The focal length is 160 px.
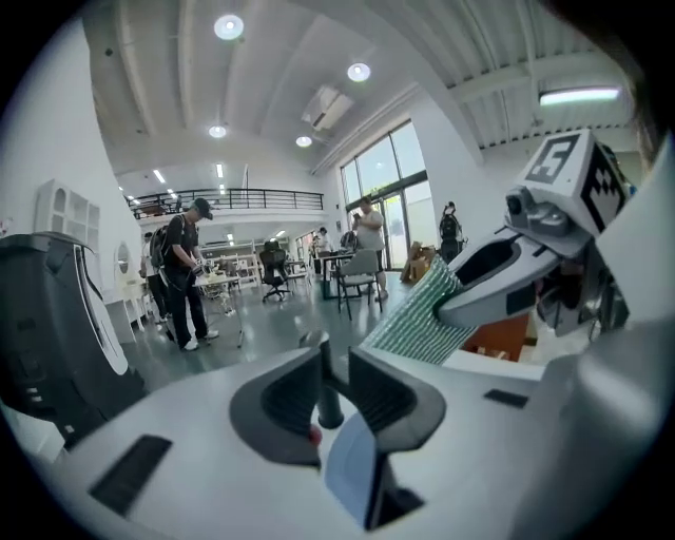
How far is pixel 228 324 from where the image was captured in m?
1.859

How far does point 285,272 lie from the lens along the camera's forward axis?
3.019 m

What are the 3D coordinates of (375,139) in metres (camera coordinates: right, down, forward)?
(1.245, -4.063, 4.045)

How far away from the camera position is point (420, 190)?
360.0cm

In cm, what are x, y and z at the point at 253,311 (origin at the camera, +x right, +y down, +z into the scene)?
(-134.0, 67.7, 238.2)

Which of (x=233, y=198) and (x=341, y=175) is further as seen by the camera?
(x=341, y=175)

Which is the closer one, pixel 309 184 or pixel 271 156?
pixel 271 156

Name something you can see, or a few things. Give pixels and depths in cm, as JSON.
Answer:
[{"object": "scrubber", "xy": [425, 313], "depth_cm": 11.7}]

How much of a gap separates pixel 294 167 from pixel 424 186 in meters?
4.821

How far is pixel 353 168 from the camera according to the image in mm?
5186

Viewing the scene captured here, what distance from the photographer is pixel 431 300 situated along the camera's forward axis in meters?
0.117

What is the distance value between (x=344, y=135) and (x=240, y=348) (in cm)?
606.5

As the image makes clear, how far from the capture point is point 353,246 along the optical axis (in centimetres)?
237.4

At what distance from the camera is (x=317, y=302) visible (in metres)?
2.599

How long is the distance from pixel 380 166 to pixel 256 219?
14.293 feet

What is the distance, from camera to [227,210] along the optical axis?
4.299 meters

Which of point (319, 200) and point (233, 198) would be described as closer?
point (233, 198)

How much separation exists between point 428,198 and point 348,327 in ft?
12.373
